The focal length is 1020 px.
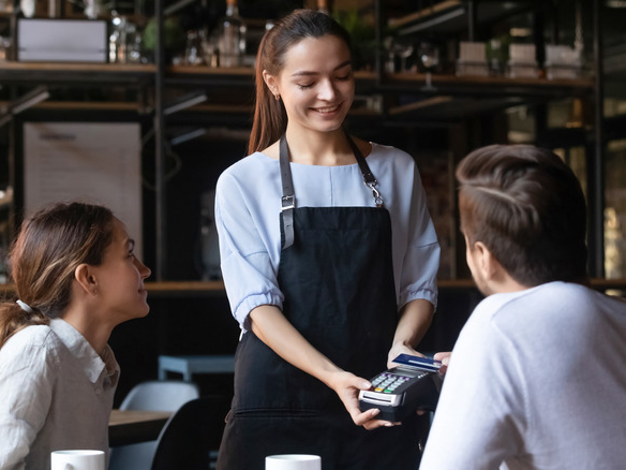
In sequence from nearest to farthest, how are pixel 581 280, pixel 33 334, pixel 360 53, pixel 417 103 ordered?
pixel 581 280
pixel 33 334
pixel 360 53
pixel 417 103

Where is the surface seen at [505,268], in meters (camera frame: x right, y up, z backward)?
(0.21, -0.04, -1.13)

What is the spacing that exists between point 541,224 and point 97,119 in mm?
6525

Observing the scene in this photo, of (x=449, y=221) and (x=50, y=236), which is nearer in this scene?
(x=50, y=236)

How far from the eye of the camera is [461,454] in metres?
1.03

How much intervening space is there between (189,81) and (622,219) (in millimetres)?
3480

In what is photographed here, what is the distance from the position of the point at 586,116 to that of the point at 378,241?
4.87 m

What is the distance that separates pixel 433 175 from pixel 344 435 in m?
6.53

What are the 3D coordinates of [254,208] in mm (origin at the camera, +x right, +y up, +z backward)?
(-108, 49, -1893)

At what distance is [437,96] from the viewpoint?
6333 mm

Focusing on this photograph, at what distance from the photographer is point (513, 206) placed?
3.58 ft

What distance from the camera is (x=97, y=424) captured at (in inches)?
70.2

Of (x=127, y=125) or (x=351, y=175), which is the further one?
(x=127, y=125)

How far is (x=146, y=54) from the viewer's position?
5488 mm

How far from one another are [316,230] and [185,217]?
6.13 meters

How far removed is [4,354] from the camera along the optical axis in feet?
5.42

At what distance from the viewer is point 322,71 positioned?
187 centimetres

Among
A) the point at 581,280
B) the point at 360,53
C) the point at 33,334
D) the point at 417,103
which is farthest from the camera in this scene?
the point at 417,103

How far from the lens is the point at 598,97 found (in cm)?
610

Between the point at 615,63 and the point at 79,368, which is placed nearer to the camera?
the point at 79,368

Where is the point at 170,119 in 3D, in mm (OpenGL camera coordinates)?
(-1012, 821, -7282)

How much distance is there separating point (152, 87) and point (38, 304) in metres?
4.17

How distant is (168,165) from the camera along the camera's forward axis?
7.81 m
